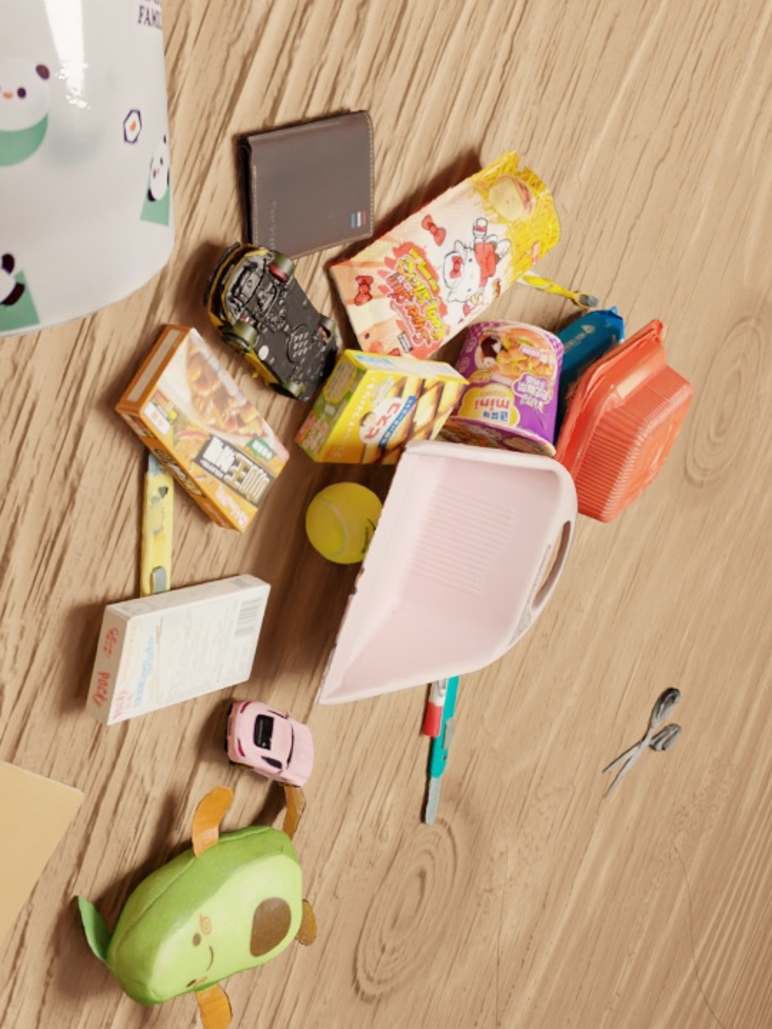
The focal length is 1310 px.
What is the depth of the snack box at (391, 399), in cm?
105.1
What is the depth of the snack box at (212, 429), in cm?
93.1
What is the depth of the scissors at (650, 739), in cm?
169.3
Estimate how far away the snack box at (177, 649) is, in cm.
96.6
